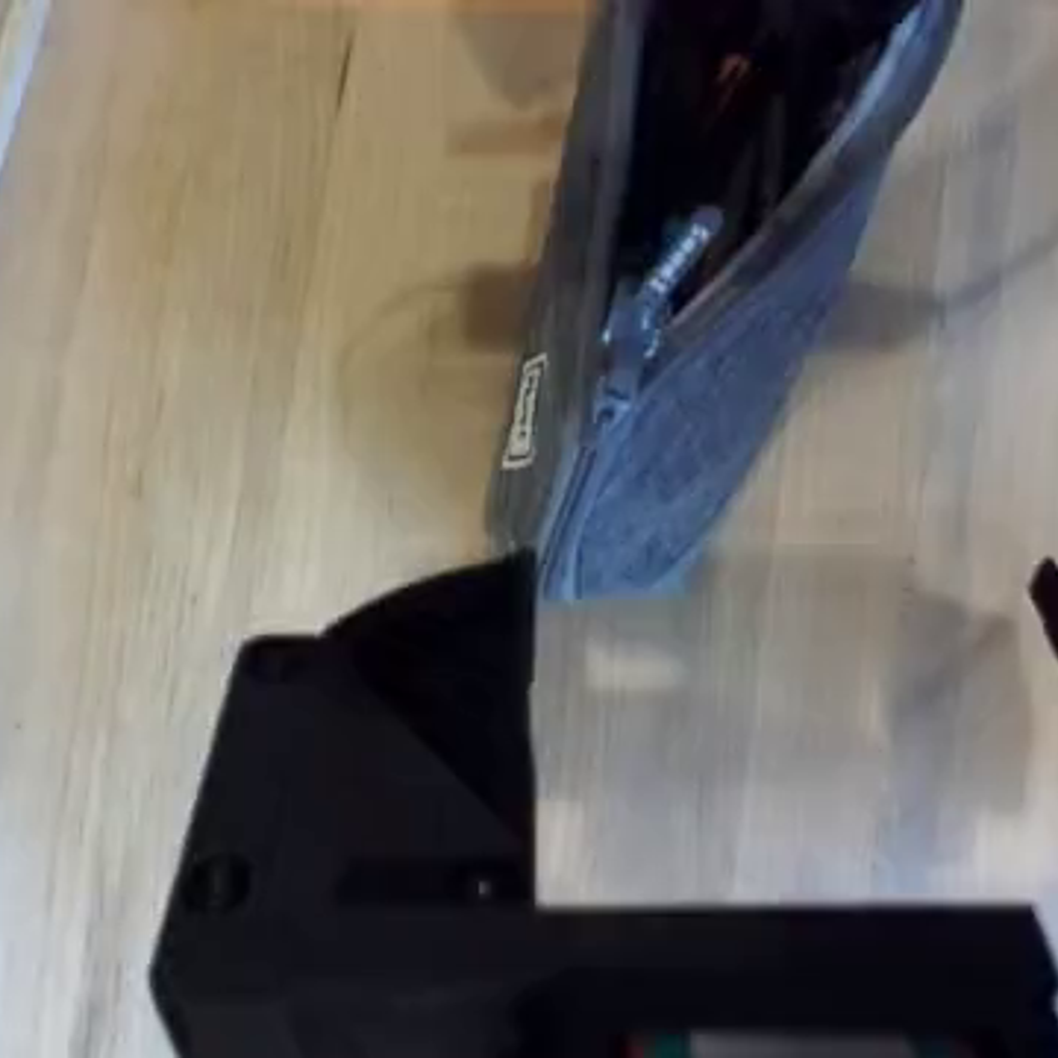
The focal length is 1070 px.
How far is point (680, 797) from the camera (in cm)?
37.5
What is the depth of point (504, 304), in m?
0.402
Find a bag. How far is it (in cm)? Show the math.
Location: (747, 98)
Opposite edges: (556, 212), (819, 328)
Span in the image = sqrt((819 - 556)^2 + (328 - 212)^2) = 287 px
Real span: about 9.1 cm
Depth = focal length * real span / span in the image = 1070 * 9.1 / 287 = 33.9 cm
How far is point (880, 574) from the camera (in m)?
0.375
